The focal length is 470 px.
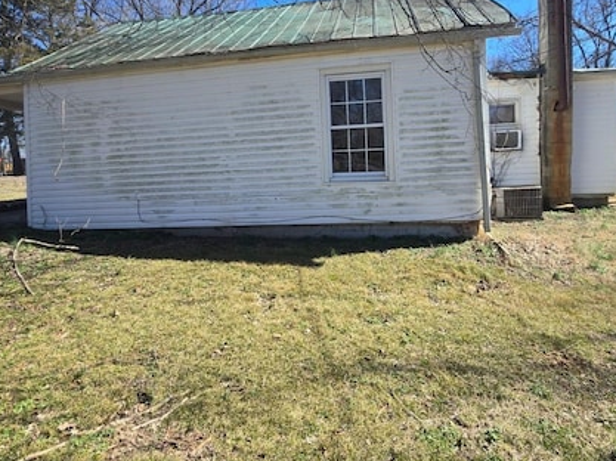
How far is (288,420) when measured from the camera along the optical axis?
297 centimetres

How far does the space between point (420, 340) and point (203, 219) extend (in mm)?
5149

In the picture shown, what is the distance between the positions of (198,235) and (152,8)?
13.6 feet

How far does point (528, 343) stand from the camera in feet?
13.3

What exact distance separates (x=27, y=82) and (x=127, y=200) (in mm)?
2798

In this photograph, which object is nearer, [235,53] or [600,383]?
[600,383]

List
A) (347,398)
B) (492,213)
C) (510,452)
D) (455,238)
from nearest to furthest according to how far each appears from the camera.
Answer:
1. (510,452)
2. (347,398)
3. (455,238)
4. (492,213)

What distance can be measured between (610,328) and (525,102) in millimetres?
7457

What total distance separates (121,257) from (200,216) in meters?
1.64

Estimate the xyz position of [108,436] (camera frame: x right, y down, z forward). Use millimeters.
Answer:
(-1135, 1163, 2853)

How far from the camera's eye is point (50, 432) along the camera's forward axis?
288 cm

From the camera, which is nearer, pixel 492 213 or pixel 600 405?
pixel 600 405

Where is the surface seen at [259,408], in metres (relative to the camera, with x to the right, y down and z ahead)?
(-0.30, 1.10, 3.10)

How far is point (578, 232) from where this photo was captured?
7.90 metres

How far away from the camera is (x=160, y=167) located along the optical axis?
27.2 feet

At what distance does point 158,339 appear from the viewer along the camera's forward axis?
4.17 m

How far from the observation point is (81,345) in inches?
160

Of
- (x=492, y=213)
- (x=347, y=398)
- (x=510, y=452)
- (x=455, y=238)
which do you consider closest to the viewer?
(x=510, y=452)

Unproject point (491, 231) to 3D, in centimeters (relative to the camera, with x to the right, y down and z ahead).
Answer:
(293, -1, 748)

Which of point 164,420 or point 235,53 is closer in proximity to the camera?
point 164,420

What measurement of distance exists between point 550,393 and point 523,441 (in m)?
0.64

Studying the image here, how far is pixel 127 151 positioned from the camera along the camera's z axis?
8392mm

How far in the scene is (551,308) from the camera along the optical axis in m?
4.87
